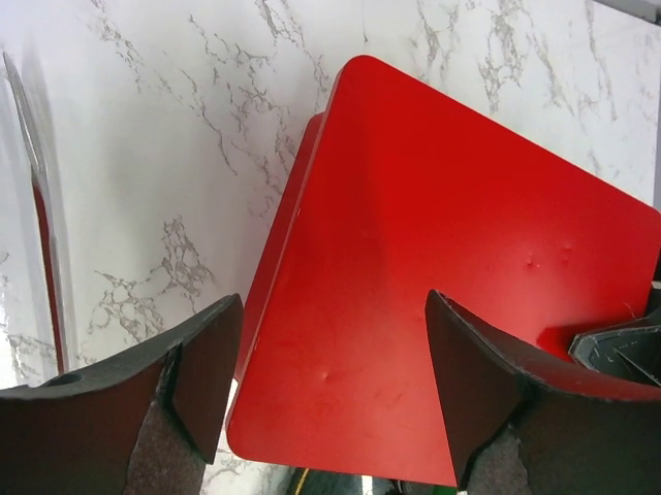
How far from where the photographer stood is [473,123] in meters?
0.213

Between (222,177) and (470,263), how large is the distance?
16.2 centimetres

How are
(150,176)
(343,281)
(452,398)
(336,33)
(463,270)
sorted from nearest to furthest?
(452,398), (343,281), (463,270), (150,176), (336,33)

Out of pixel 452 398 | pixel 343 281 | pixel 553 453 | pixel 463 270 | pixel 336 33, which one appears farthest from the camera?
pixel 336 33

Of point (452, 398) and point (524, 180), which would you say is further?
point (524, 180)

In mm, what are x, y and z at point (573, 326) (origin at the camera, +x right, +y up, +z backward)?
(145, -47, -245)

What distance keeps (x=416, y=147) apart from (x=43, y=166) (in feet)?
0.644

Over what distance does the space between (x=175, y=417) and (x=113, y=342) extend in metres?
0.179

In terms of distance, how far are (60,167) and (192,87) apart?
8.8 centimetres

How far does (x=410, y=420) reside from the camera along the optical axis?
210 millimetres

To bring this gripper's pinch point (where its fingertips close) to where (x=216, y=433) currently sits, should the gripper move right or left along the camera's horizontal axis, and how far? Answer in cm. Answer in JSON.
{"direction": "left", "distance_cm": 3.4}

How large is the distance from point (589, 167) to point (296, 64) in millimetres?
402

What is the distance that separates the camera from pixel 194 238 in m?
0.257

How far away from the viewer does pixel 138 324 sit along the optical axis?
0.803 ft

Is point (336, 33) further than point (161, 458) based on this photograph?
Yes

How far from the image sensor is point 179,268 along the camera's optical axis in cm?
25.4

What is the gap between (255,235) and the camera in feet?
0.913

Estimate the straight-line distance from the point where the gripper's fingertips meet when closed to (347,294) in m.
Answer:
0.047

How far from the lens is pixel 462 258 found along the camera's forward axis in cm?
21.5

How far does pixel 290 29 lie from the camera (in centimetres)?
27.7

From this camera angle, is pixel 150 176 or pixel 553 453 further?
pixel 150 176

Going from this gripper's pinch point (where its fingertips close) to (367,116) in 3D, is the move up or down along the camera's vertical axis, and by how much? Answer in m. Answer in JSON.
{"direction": "up", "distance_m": 0.083}

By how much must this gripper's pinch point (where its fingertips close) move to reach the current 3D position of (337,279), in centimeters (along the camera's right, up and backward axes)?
(0.2, 0.4, -4.4)

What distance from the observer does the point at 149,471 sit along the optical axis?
0.077m

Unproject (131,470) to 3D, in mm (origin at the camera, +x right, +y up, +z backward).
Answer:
(-36, -40, -71)

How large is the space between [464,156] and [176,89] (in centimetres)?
17.4

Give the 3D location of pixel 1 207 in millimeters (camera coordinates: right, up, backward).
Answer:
(-172, 21, -205)
